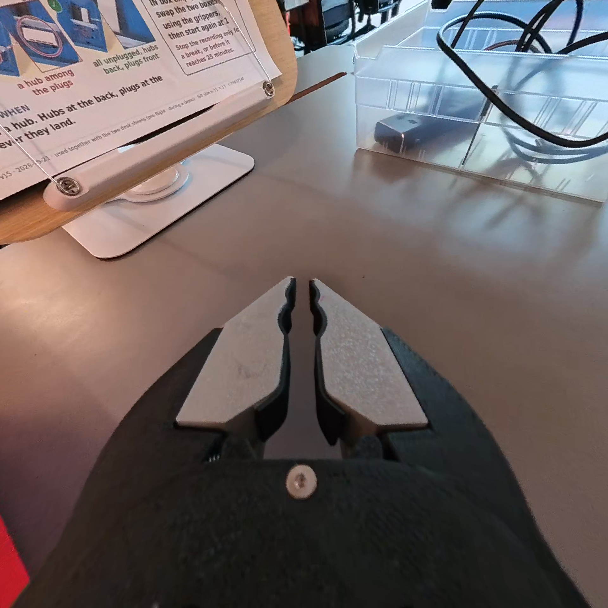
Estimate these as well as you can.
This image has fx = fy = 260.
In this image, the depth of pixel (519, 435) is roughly 14.7 centimeters.
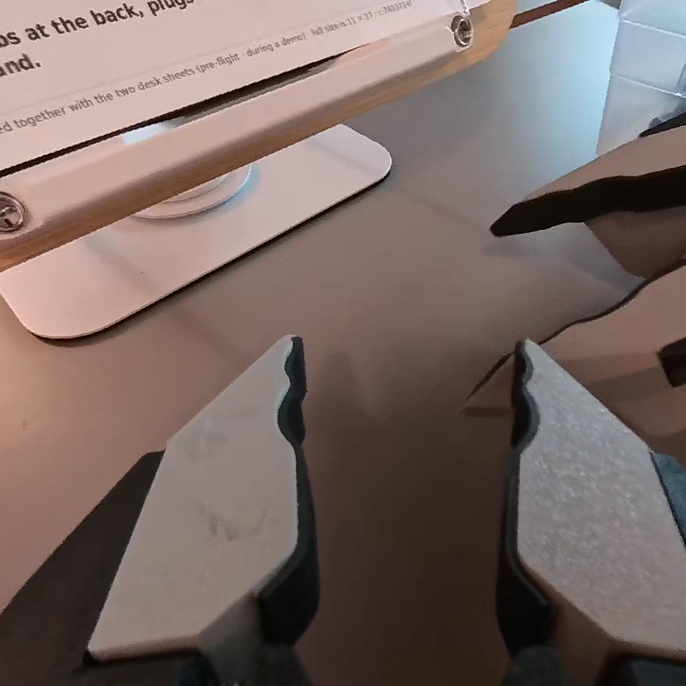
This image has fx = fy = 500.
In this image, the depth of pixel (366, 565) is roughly 16.7 centimeters.
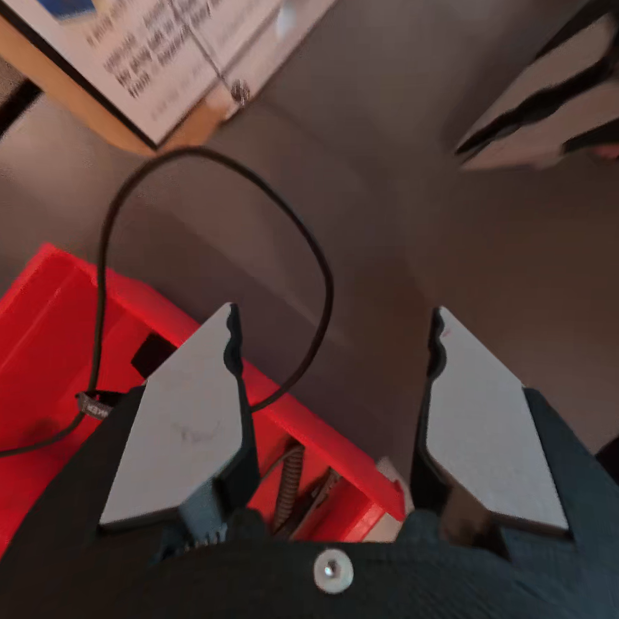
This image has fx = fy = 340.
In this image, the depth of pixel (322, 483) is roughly 29.8 centimeters.
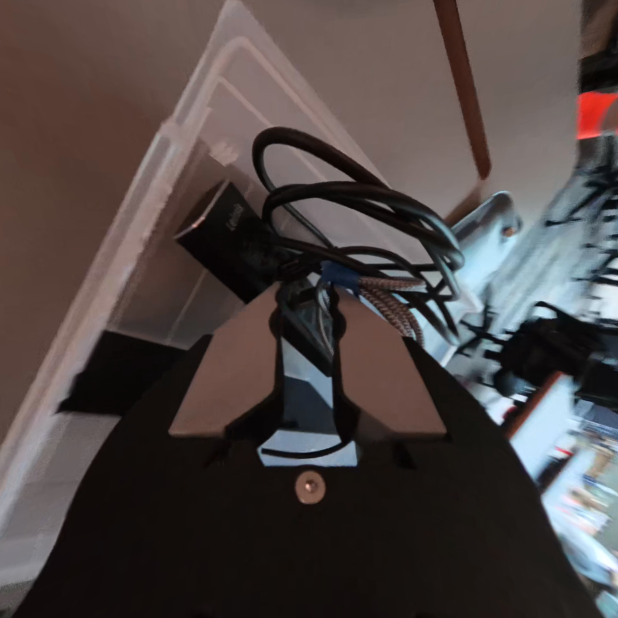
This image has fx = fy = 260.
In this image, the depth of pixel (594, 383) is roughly 121.1 centimeters.
